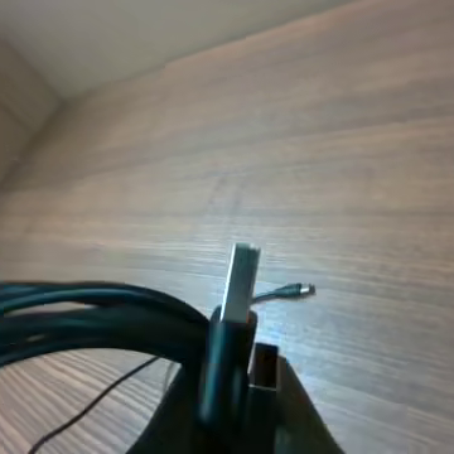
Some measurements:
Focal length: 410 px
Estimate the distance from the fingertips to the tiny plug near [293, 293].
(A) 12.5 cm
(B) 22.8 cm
B
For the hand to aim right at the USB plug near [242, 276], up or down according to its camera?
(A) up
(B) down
A
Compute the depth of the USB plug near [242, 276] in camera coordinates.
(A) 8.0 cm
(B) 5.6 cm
A
